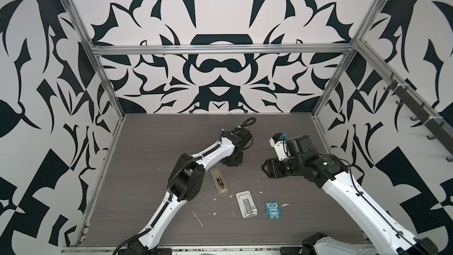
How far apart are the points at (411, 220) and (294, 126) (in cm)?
66.1
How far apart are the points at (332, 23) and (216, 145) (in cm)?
74.5
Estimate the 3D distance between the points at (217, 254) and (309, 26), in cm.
100.9
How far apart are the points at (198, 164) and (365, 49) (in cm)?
84.6
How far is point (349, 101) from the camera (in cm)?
99.0
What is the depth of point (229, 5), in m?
0.826
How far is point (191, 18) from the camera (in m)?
0.864
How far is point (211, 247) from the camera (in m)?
0.779
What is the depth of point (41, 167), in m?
0.683
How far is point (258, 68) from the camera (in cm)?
106.3
